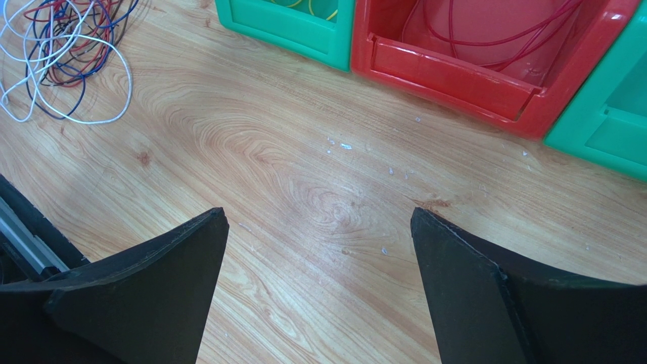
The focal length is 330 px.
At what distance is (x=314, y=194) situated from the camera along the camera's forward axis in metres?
0.245

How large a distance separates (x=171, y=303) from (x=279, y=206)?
6.25 inches

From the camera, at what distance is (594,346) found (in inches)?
2.13

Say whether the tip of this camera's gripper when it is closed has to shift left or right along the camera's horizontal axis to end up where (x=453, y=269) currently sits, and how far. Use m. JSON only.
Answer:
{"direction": "right", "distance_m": 0.043}

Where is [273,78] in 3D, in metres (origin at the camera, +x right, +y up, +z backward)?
(-0.038, 0.086, -0.272)

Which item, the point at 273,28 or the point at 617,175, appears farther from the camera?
the point at 273,28

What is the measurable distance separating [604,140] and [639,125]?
0.013m

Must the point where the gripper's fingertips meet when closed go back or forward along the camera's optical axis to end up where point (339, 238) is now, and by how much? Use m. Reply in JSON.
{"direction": "forward", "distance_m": 0.084}

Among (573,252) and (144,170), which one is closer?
(573,252)

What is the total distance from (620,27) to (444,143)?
0.103 meters

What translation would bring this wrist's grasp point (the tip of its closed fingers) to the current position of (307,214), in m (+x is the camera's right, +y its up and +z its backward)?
(-0.009, -0.008, -0.095)

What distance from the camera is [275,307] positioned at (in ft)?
0.797

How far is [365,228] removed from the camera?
0.228 m

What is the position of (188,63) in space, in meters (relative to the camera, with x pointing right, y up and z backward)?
(-0.124, 0.111, -0.307)

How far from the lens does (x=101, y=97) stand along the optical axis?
34.2cm

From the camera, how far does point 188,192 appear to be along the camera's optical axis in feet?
0.936

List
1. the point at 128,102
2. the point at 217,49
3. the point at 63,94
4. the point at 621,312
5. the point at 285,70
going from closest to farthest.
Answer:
the point at 621,312
the point at 285,70
the point at 217,49
the point at 128,102
the point at 63,94

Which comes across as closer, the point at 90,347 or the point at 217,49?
the point at 90,347

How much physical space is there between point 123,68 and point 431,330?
1.221 ft

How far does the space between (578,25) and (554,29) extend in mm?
36

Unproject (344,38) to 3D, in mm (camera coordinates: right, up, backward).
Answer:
(16, 89, -203)

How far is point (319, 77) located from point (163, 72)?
16.6 cm

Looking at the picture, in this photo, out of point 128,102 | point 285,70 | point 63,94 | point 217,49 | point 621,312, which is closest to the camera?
point 621,312

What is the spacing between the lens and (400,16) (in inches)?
8.77

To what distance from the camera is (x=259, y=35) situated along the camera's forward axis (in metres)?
0.246

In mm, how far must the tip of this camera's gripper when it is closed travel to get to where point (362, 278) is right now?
95

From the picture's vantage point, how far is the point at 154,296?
8.7cm
